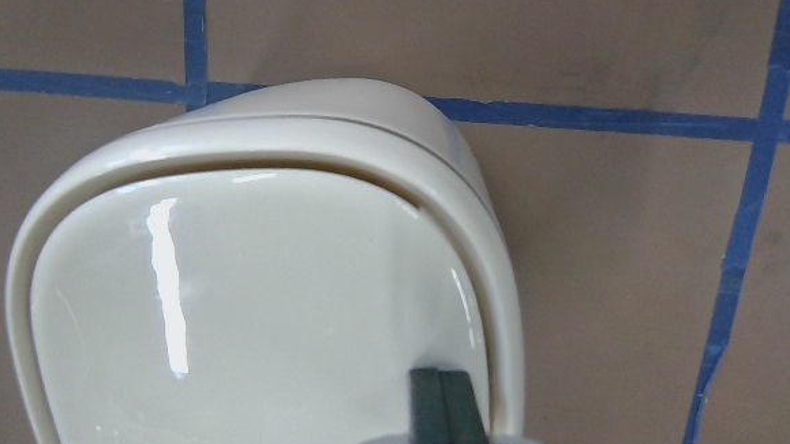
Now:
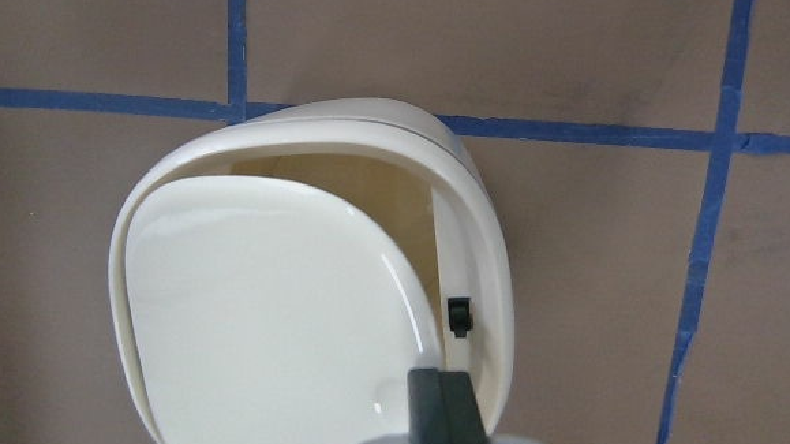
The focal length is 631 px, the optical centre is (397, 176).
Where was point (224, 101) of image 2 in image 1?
[181, 81]
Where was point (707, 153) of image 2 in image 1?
[748, 143]
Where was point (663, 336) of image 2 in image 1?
[689, 351]
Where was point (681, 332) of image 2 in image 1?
[710, 347]
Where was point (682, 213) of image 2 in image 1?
[717, 213]
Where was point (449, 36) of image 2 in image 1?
[447, 4]
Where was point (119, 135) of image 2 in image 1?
[60, 121]
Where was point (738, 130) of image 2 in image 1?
[786, 117]
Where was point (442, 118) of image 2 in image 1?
[437, 102]
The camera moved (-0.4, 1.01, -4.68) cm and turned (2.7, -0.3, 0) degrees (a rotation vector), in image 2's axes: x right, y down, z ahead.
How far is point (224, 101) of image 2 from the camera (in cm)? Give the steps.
In image 1: (181, 81)
Lens distortion: small
Without the rotation = (181, 81) rotated by (-2.7, 0.3, 0) degrees = (186, 111)
Shift in x = 186 − 224 = -38 px
Pixels from centre = 186 − 397 = -211 px
Depth = (focal length × move right − pixels from centre × move ahead) / shift = (631 × (-0.4) − (-211) × (-4.68)) / (-38) = (-252.4 − 987.48) / (-38) = -1239.88 / (-38) = 32.6 cm
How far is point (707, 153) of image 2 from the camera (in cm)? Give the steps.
In image 1: (748, 143)
Lens distortion: small
Without the rotation = (748, 143) rotated by (-2.7, 0.3, 0) degrees = (752, 173)
Shift in x = 752 − 707 = 45 px
Pixels from centre = 752 − 397 = 355 px
Depth = (focal length × move right − pixels from centre × move ahead) / shift = (631 × (-0.4) − 355 × (-4.68)) / 45 = (-252.4 − (-1661.4)) / 45 = 1409 / 45 = 31.3 cm
